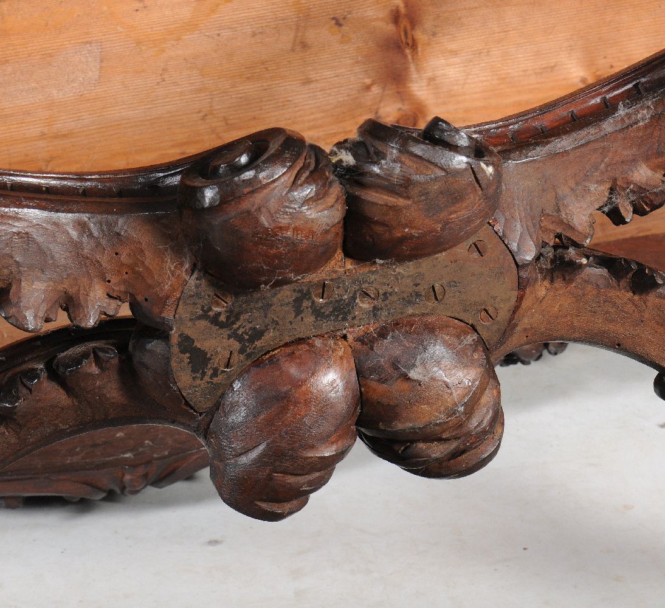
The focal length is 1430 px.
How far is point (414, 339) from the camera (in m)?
0.643
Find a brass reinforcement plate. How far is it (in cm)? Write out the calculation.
Position in the image: (330, 309)
Edges: (171, 346), (514, 269)
Span in the image = √((514 - 171)² + (346 - 269)²) = 352 px
True span ≈ 15.5 cm
Depth = focal length · true span / span in the image = 1430 · 15.5 / 352 = 63.0 cm
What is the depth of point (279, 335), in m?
0.628
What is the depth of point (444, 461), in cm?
66.8
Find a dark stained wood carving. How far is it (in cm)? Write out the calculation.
Position in the image: (284, 428)
Edges: (237, 509), (338, 338)
Span in the image = √((338 - 237)² + (509 - 338)²) = 199 px
True span ≈ 8.7 cm
Depth = focal length · true span / span in the image = 1430 · 8.7 / 199 = 62.5 cm
